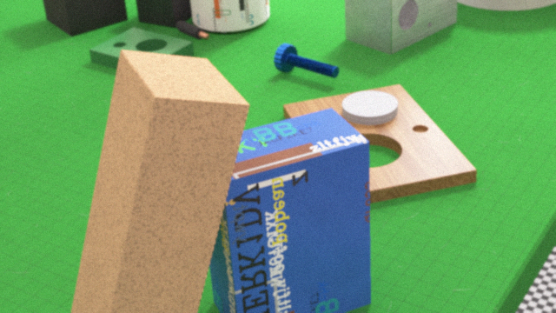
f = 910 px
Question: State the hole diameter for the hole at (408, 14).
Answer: Approximately 27 millimetres.

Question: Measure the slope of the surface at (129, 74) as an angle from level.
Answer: Approximately 71 degrees.

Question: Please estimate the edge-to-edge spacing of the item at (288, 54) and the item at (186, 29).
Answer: Approximately 97 millimetres.

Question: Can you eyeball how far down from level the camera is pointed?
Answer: Approximately 30 degrees.

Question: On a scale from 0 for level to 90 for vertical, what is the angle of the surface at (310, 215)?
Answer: Approximately 90 degrees.

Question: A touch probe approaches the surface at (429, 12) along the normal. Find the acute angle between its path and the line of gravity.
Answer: Approximately 90 degrees.

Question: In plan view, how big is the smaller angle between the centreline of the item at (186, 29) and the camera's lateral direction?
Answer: Approximately 49 degrees.

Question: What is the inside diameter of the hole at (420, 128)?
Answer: Approximately 12 millimetres.

